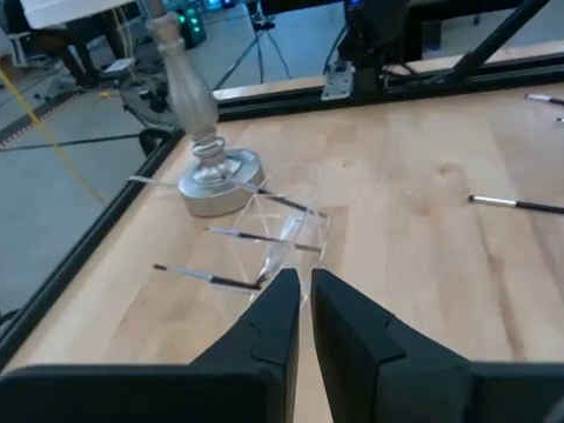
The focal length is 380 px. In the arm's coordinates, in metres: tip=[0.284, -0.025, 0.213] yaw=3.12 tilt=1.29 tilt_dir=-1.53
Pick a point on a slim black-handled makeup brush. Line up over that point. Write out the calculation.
Slim black-handled makeup brush: pixel (497, 201)
Where the gripper would land: below the picture
Offset right in the picture ≈ 0.215 m
Offset up in the picture ≈ 0.276 m
Picture right, in the arm's axes = (cos(yaw), sin(yaw)) = (cos(3.12), sin(3.12)) = (-1.000, 0.022)
Picture up, in the arm's axes = (-sin(yaw), cos(yaw)) = (-0.022, -1.000)
Move = offset right * picture right + offset up * picture up = 0.215 * (-1.000, 0.022) + 0.276 * (-0.022, -1.000) = (-0.221, -0.271) m
Goal = tip + move = (0.284, -0.025) + (-0.221, -0.271) = (0.063, -0.296) m
Distance to move = sqrt((-0.221)^2 + (-0.271)^2) = 0.350 m
Lined up to begin with (within 0.02 m)? 0.350 >= 0.02, so no
